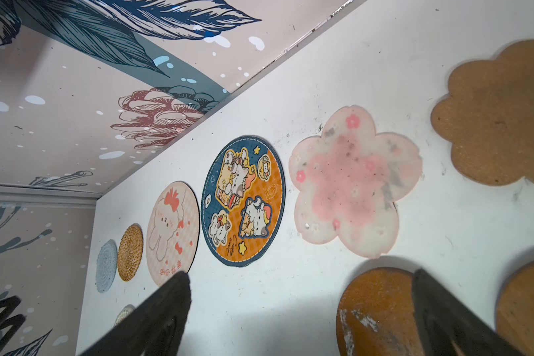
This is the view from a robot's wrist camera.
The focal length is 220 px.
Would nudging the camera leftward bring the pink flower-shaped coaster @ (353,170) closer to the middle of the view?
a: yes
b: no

b

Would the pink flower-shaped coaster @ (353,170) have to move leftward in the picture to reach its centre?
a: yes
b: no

a

